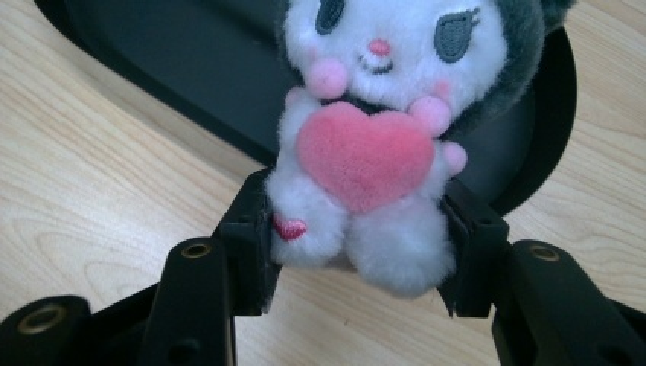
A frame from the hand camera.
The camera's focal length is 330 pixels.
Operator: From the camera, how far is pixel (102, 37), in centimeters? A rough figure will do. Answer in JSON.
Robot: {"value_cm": 19}
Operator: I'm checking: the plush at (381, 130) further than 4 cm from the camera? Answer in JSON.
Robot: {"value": true}
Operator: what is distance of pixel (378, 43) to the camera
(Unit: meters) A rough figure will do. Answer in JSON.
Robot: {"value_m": 0.07}
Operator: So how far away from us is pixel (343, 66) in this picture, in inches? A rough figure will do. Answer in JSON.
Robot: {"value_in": 3}
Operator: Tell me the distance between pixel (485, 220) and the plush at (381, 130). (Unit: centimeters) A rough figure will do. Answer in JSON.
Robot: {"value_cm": 3}
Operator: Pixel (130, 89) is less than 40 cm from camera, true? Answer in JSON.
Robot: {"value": true}
